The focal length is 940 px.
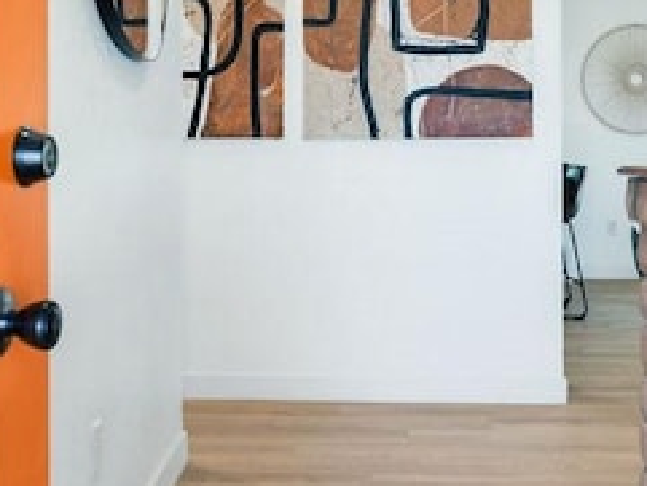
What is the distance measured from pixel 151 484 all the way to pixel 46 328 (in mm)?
1879

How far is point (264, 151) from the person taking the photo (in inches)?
151

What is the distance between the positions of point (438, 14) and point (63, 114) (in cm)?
217

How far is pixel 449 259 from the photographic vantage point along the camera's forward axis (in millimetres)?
3839

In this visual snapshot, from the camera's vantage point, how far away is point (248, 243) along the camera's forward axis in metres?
3.88

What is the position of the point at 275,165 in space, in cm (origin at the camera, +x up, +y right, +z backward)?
(33, -20, -384)

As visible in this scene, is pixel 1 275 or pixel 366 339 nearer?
pixel 1 275

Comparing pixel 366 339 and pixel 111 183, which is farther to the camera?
pixel 366 339

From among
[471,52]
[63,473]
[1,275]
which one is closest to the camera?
[1,275]

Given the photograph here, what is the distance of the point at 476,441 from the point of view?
3350mm

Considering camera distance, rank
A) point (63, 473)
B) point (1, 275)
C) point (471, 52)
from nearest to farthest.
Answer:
1. point (1, 275)
2. point (63, 473)
3. point (471, 52)

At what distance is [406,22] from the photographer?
3697mm

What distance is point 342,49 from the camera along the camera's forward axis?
3.74m

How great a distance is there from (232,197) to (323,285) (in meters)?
0.52

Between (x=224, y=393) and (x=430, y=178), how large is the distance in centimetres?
121

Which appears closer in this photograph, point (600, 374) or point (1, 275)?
point (1, 275)

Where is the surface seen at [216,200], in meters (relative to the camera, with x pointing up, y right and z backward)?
(0.18, -0.44, -3.86)

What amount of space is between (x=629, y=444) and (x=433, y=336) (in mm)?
879

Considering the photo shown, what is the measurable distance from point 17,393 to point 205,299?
9.72 feet

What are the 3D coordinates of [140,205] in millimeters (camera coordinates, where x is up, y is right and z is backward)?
(105, -487, -2507)

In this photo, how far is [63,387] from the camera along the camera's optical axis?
6.31ft

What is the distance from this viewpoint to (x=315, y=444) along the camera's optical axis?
3.32 metres

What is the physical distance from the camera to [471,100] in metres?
3.73
